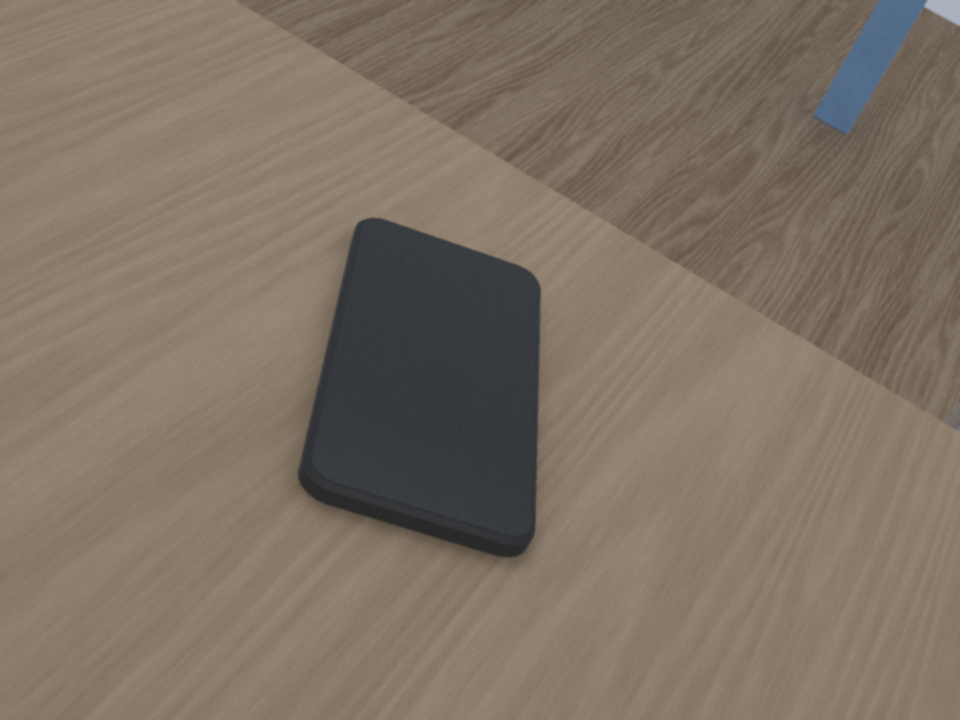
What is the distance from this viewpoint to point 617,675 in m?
0.38

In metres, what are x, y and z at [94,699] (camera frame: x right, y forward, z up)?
(-0.086, 0.314, -0.075)

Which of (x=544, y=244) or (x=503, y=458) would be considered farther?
(x=544, y=244)

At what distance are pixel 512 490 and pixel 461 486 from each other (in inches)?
0.64

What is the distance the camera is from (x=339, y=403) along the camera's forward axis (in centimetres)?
40.9

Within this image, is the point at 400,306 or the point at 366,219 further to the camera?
the point at 366,219

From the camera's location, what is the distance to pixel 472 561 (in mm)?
391

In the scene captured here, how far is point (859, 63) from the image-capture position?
10.061 ft

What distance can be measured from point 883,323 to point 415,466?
7.374 ft

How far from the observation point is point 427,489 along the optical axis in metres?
0.39

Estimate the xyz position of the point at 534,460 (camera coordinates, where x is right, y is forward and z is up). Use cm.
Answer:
(1.6, 42.2, -3.0)

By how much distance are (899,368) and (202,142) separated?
2079 millimetres

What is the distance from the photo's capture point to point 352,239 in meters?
0.48

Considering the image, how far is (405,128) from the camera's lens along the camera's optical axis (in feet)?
1.86

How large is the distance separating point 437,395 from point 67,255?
4.73 inches

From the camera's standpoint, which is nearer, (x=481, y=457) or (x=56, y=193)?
(x=481, y=457)

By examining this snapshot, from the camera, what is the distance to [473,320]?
0.47 metres
